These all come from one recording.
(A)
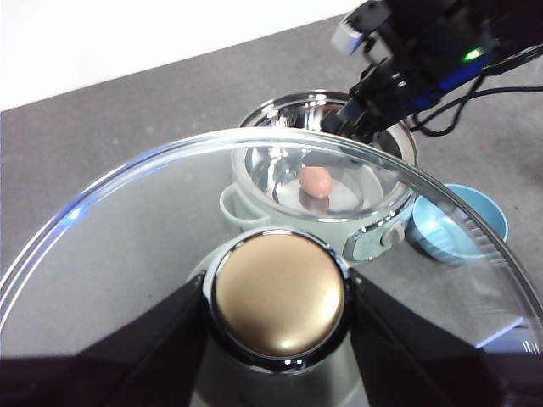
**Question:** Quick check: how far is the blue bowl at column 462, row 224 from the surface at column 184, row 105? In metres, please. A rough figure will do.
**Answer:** around 0.68 m

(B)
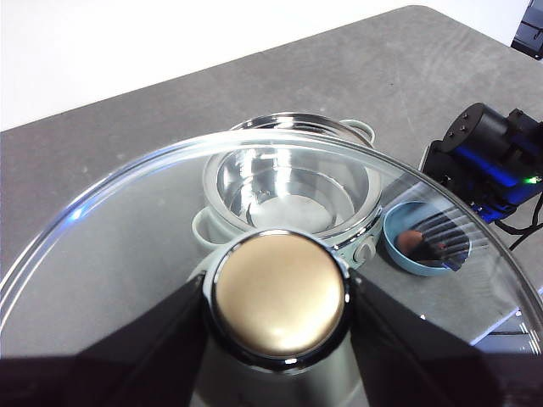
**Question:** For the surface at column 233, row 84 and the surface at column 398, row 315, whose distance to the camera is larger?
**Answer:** the surface at column 233, row 84

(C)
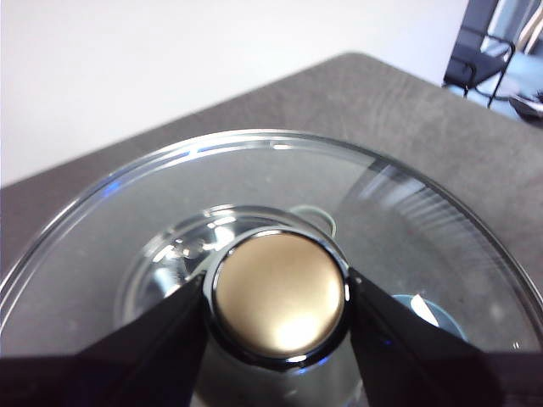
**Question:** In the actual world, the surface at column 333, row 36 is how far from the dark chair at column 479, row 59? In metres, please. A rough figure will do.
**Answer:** around 1.13 m

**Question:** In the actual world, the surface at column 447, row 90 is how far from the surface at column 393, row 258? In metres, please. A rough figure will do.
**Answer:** around 0.58 m

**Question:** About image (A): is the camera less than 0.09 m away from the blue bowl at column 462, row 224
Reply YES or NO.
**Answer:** NO

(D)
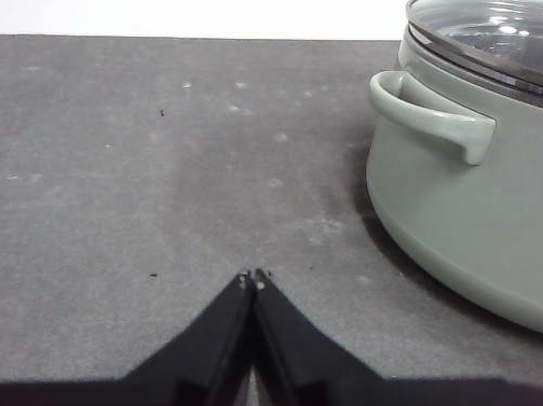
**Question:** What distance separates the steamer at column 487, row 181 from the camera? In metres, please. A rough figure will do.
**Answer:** around 0.24 m

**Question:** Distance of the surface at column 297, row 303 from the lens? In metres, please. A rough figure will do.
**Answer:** around 0.29 m

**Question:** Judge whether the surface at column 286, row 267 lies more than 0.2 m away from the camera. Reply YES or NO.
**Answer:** YES

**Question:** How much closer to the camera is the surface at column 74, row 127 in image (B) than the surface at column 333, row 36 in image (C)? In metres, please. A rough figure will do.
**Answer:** 0.24 m

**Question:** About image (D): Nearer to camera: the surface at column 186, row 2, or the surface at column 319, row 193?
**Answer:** the surface at column 319, row 193

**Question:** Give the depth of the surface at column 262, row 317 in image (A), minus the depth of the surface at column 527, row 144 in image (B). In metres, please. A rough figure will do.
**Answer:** -0.28 m

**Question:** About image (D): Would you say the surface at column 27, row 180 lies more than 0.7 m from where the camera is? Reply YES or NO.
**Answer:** NO

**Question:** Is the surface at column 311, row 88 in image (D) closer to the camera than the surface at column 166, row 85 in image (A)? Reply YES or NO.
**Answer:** YES

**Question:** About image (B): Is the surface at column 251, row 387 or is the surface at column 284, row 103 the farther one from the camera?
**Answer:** the surface at column 284, row 103

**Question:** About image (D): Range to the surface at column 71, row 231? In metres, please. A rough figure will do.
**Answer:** around 0.33 m

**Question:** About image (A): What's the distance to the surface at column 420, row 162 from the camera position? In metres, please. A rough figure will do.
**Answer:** around 0.66 m

